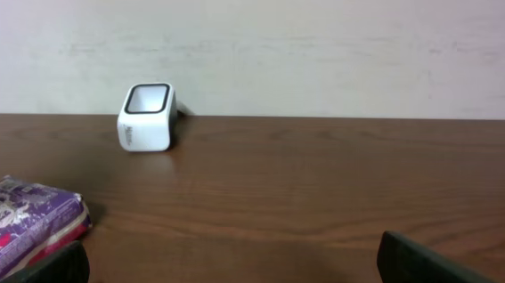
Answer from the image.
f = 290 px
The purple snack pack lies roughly 27 cm from the fingertips.
